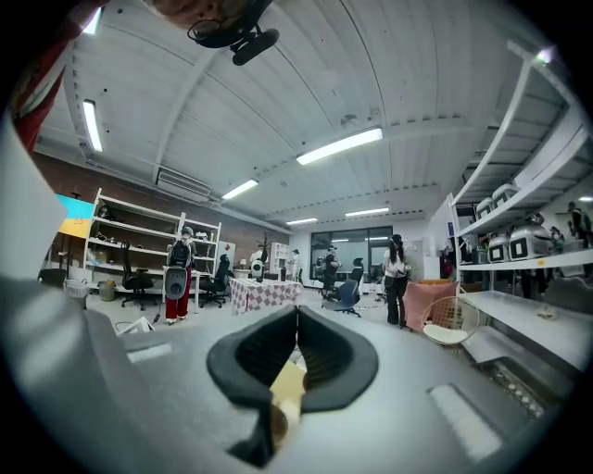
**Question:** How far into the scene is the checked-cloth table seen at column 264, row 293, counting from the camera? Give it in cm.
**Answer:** 147.6 centimetres.

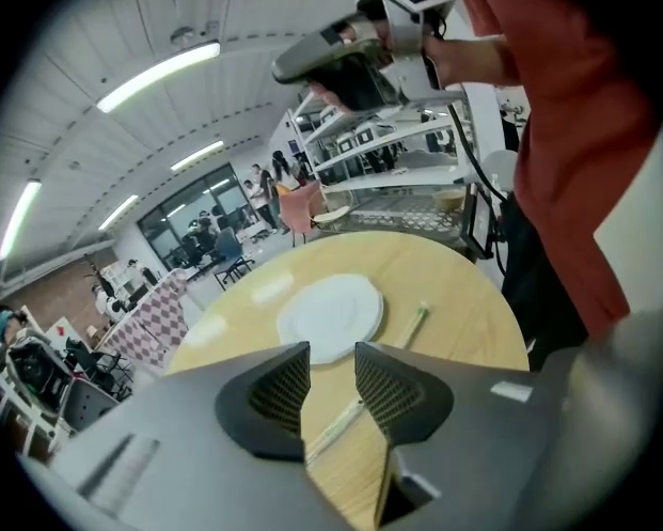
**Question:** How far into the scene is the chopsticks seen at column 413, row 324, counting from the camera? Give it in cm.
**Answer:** 16.3 centimetres.

